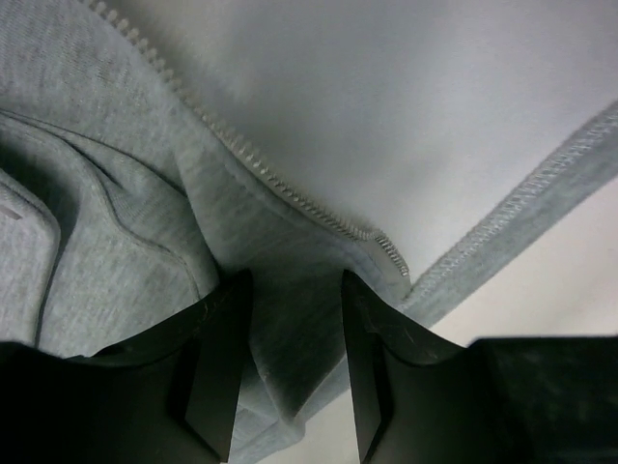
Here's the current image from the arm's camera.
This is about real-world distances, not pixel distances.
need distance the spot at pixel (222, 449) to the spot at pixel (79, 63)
approximately 4.4 in

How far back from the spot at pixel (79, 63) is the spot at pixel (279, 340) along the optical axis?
approximately 2.2 in

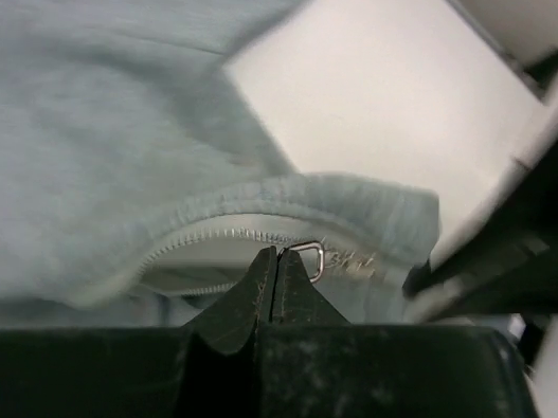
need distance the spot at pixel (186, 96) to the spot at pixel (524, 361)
approximately 15.8 in

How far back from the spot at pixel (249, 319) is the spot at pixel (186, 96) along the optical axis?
approximately 9.8 in

